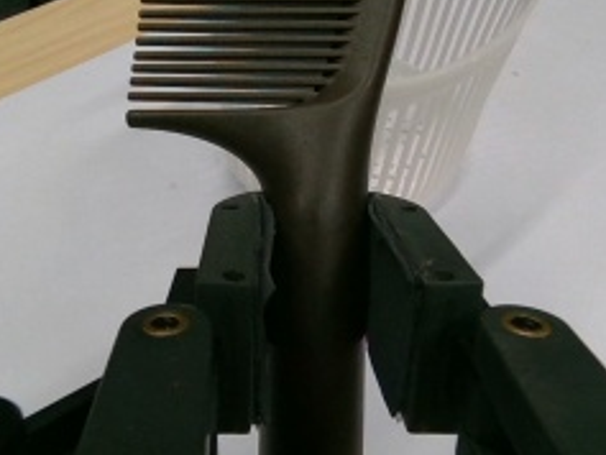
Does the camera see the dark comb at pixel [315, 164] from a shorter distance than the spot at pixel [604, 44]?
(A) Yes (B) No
(A)
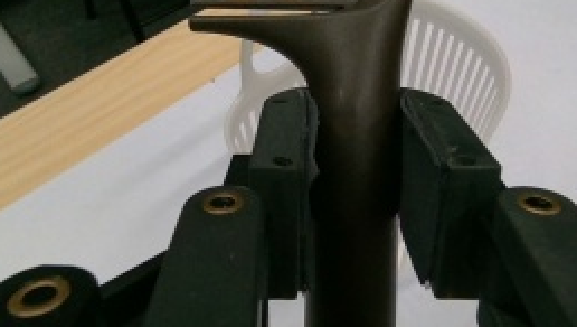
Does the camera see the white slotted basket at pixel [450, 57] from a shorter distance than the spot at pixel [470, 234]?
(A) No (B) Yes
(A)
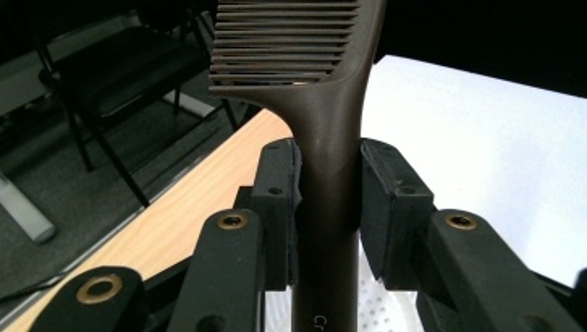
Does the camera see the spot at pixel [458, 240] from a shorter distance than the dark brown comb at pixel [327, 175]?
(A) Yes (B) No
(A)
